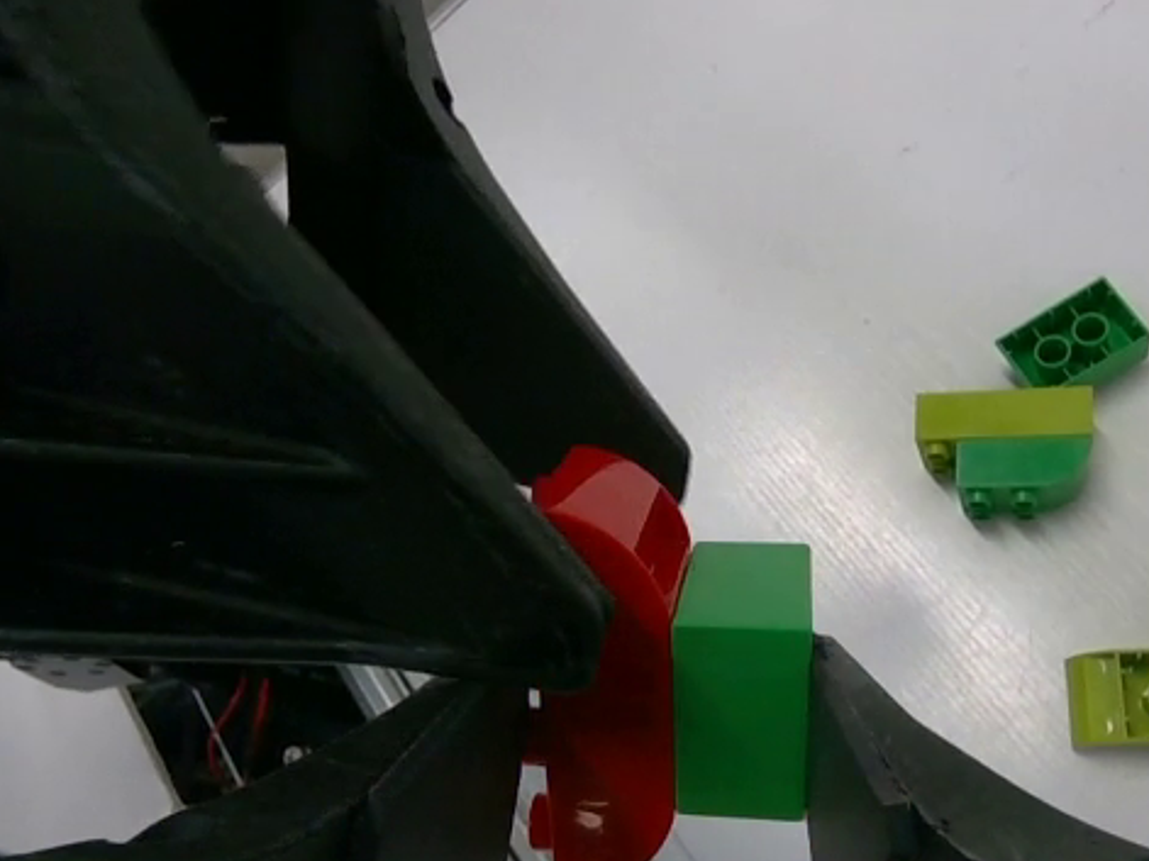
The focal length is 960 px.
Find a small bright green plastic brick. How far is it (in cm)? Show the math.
Position in the image: (745, 603)
Edge pixels: (742, 545), (742, 815)
Apparent span = 815 - 545 = 270 px
Real span: about 4.1 cm
Distance from the camera = focal length * real span / apparent span = 960 * 4.1 / 270 = 14.6 cm
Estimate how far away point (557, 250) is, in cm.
48.5
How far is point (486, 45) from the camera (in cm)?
54.6
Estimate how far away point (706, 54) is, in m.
0.489
